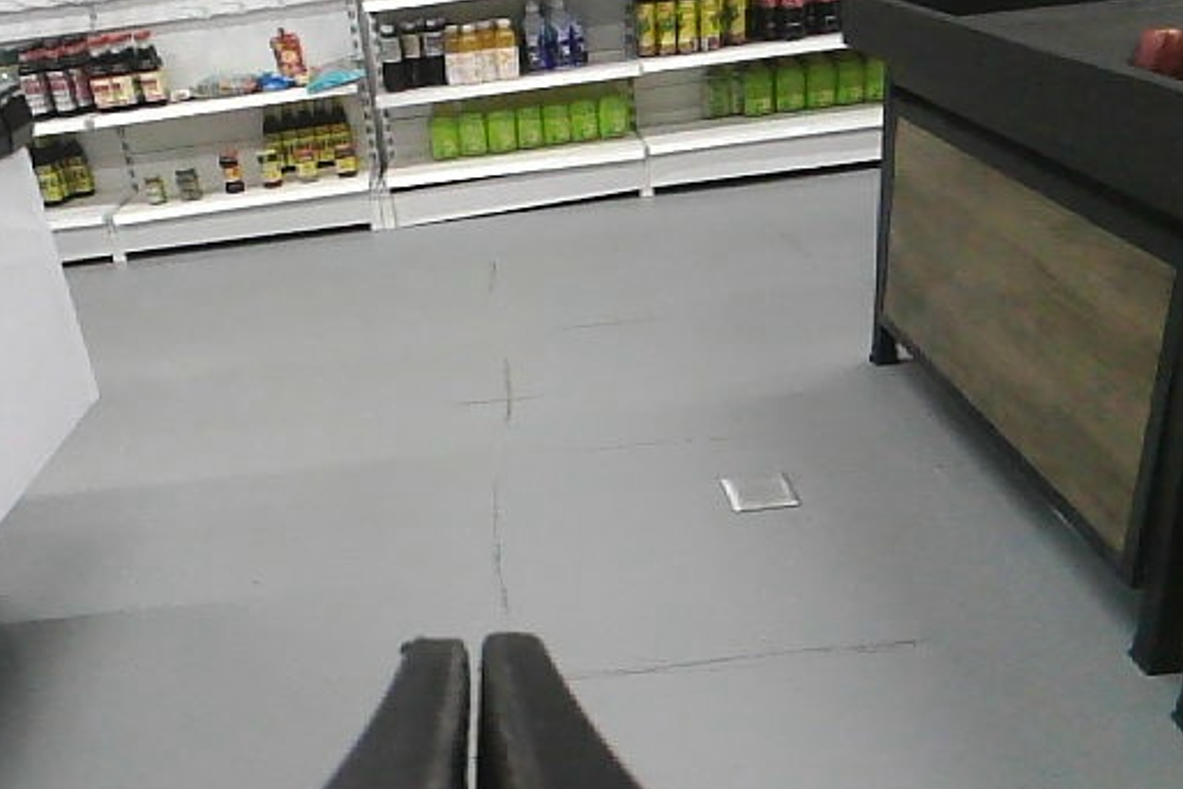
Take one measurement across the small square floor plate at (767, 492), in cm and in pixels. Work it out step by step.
True size ~ 11.7 cm
Endpoints: (728, 496), (795, 490)
Apparent size = sqrt((795 - 728)**2 + (496 - 490)**2) = 67 px
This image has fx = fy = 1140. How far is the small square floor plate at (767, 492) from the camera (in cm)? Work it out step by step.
Distance = focal length * true size / apparent size = 1140 * 11.7 / 67 = 199.1 cm
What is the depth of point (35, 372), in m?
1.708
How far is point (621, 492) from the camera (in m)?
2.085
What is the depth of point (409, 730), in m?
0.095
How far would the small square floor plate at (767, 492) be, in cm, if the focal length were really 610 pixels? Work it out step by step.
Distance = focal length * true size / apparent size = 610 * 11.7 / 67 = 106.5 cm
